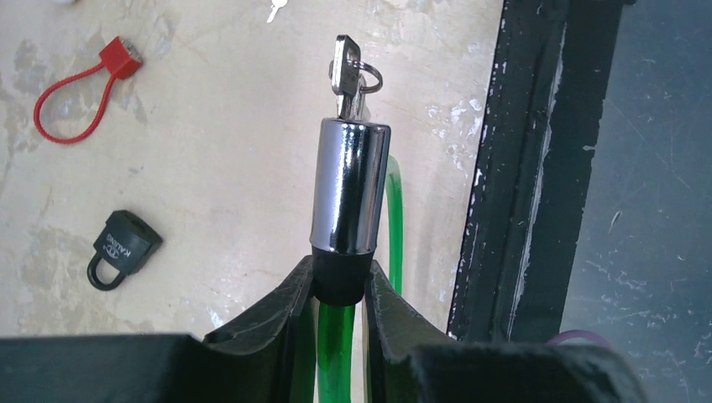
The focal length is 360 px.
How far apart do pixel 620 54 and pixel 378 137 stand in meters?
0.379

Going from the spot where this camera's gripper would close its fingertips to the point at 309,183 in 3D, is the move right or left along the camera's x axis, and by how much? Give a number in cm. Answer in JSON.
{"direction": "left", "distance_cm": 4.8}

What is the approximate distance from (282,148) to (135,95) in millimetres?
178

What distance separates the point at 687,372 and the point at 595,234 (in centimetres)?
16.3

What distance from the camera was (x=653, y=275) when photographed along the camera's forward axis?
357 mm

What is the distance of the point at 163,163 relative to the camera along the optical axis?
0.397 metres

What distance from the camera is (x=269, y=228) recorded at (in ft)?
1.279

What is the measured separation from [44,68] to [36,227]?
0.182m

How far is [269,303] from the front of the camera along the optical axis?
0.092 meters

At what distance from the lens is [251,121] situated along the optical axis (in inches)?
15.30

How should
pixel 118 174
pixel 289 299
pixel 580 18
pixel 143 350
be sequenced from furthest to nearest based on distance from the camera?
pixel 118 174 → pixel 580 18 → pixel 289 299 → pixel 143 350

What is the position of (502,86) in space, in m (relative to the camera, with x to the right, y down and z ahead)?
(0.144, -0.121, 0.367)

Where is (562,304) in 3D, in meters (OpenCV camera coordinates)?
(0.204, 0.101, 0.364)

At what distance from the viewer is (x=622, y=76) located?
35.5cm

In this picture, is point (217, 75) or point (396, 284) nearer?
point (396, 284)

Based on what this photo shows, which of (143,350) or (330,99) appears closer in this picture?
(143,350)

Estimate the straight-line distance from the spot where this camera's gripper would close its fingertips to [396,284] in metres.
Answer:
0.230

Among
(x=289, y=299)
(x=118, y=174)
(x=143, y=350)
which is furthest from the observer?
(x=118, y=174)

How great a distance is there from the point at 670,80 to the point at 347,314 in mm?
433

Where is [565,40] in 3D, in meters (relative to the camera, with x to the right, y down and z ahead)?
(0.204, -0.164, 0.358)

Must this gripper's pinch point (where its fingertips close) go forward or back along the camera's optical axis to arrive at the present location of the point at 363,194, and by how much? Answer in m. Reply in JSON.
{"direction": "back", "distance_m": 0.042}

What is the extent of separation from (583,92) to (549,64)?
0.144 feet

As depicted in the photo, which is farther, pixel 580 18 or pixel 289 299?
pixel 580 18

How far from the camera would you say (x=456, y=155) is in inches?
14.76

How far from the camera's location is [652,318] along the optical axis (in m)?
0.358

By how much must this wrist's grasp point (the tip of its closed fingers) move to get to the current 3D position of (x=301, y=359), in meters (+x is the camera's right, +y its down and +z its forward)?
(-0.001, -0.001, -0.093)

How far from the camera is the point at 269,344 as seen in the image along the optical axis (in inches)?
2.51
